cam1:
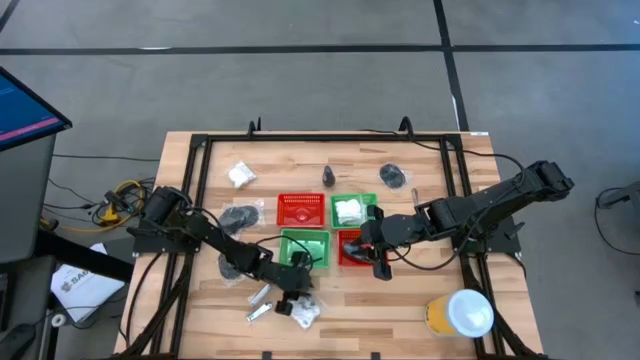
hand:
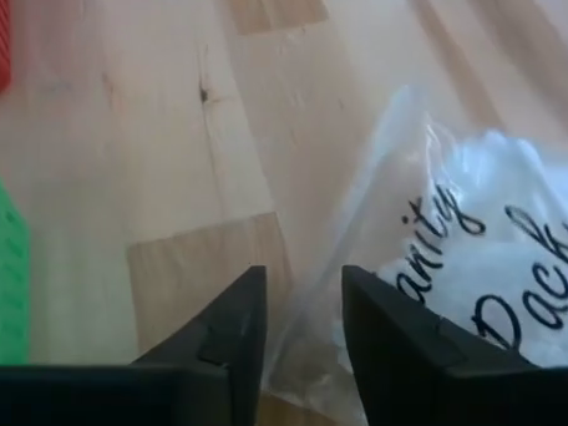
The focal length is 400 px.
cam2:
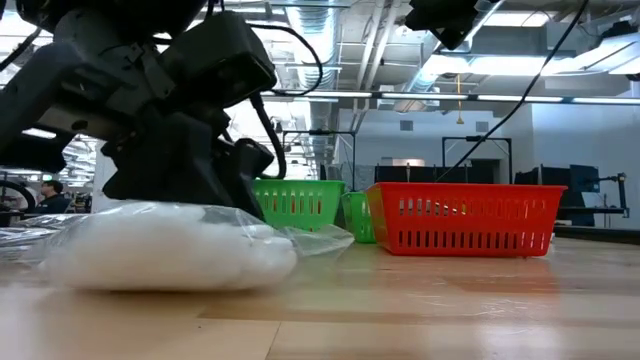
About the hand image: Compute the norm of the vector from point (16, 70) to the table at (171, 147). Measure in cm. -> 6.7cm.
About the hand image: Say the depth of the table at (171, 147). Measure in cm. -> 13.3cm.
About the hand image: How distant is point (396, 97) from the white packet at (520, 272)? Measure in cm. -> 7.4cm.
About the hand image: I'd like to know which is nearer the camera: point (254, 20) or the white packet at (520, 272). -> The white packet at (520, 272).
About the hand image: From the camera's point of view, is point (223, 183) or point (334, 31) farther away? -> Point (334, 31).
